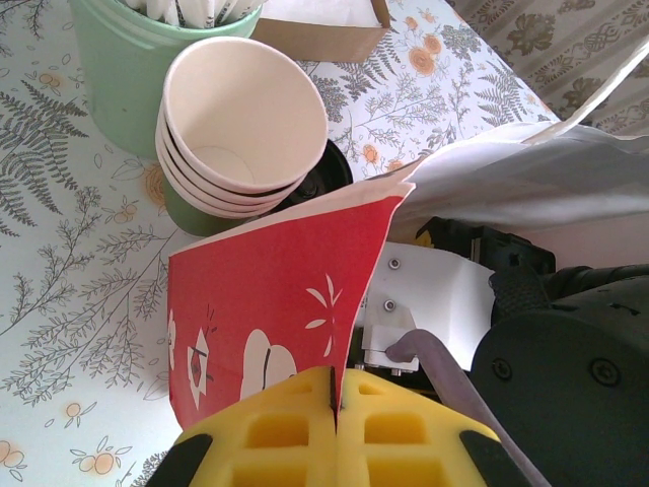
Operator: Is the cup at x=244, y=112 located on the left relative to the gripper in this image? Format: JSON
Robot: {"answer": true}
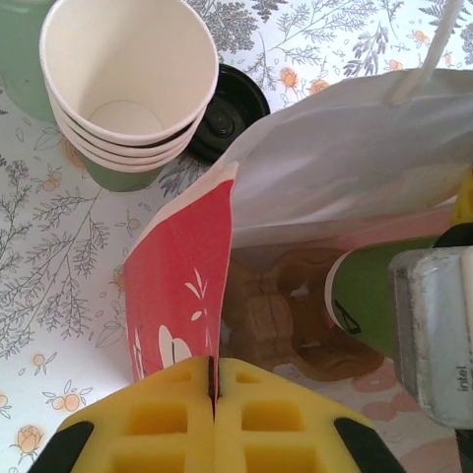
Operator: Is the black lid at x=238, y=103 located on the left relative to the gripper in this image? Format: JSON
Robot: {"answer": false}
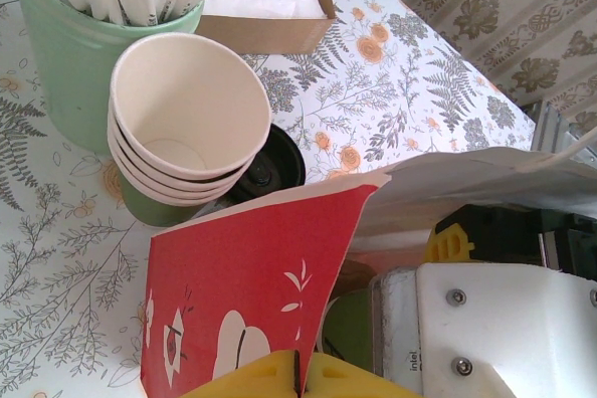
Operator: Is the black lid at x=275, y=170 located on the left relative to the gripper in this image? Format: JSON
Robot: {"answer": true}
